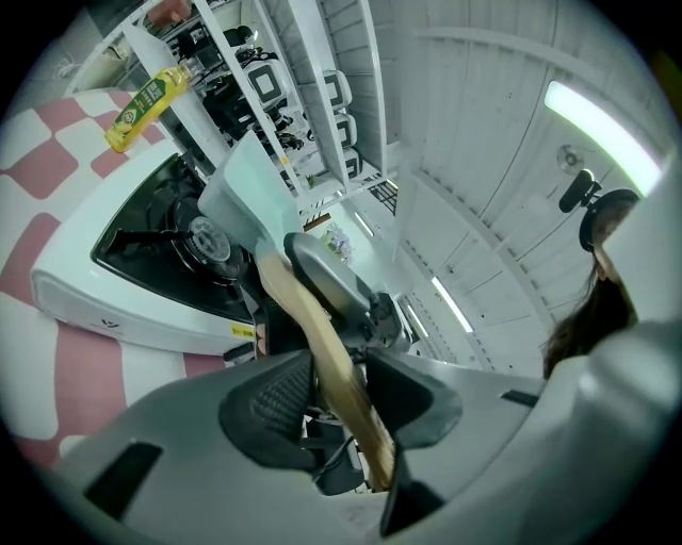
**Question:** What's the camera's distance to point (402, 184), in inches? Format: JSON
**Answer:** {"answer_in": 93.7}

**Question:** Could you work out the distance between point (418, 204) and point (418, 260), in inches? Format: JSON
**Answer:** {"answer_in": 56.5}

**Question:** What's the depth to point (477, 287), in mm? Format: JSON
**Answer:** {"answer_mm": 2230}

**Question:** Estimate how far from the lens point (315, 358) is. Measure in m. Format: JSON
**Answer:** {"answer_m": 0.096}

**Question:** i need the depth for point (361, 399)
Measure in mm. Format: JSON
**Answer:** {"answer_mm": 92}

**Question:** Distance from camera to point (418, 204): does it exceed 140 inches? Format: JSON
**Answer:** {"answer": false}

